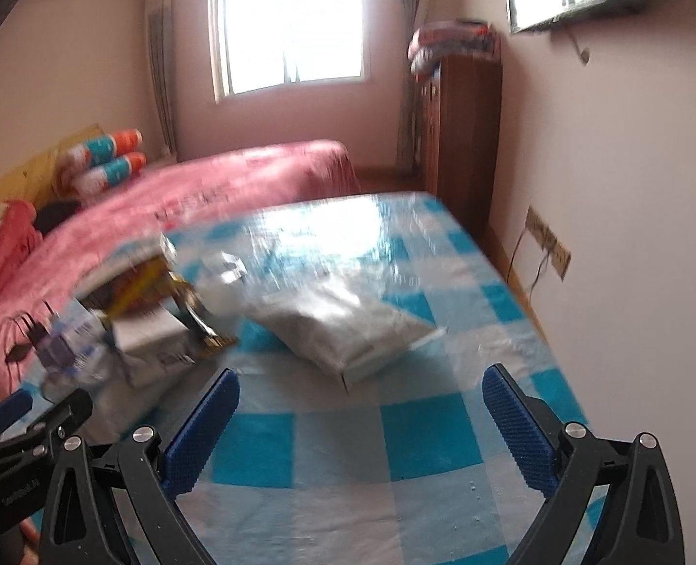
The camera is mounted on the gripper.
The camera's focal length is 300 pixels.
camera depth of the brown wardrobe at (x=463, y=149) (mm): 1285
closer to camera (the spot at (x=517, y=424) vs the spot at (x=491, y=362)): spot at (x=517, y=424)
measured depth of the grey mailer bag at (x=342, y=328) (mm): 197
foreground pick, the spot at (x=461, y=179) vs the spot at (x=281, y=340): spot at (x=281, y=340)
